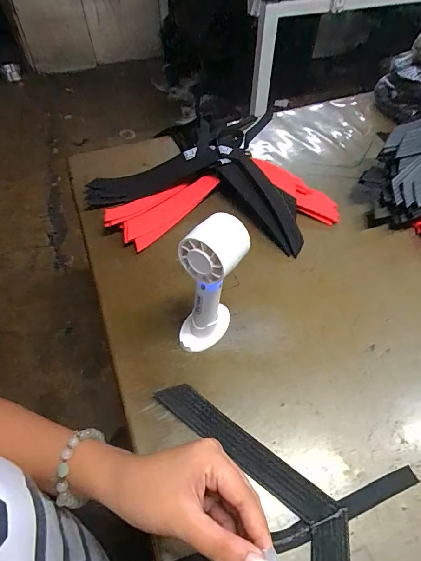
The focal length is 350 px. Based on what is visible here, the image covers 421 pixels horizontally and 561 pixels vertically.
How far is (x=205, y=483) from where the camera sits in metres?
0.239

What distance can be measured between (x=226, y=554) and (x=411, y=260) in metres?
0.432

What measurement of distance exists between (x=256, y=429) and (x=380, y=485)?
0.122 m

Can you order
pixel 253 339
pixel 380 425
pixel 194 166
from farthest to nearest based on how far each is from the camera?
pixel 194 166 → pixel 253 339 → pixel 380 425

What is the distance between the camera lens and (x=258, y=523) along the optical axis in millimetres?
229

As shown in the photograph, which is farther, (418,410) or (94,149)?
(94,149)

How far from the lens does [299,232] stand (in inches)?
20.37

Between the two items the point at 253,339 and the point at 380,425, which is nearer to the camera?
the point at 380,425

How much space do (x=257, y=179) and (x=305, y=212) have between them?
0.089 meters

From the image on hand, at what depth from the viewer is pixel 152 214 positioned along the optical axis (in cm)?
53.0

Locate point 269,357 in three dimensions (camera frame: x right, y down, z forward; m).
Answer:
(0.068, 0.089, 0.407)

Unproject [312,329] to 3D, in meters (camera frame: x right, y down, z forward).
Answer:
(0.124, 0.060, 0.428)

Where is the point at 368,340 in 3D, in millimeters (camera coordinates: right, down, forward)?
(188, 72, 418)

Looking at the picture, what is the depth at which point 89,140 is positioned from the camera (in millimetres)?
610

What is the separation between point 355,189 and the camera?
1.882ft

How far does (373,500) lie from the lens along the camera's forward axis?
32.0 cm

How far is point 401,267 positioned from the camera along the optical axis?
0.485m

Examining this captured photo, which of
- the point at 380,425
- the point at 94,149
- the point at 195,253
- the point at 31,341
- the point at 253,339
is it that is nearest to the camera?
the point at 195,253

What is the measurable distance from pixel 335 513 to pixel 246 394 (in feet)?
0.428

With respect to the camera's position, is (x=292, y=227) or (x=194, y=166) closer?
(x=292, y=227)

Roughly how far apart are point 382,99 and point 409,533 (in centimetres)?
73.5

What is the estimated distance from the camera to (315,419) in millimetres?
363

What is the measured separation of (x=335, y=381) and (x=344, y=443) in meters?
0.064
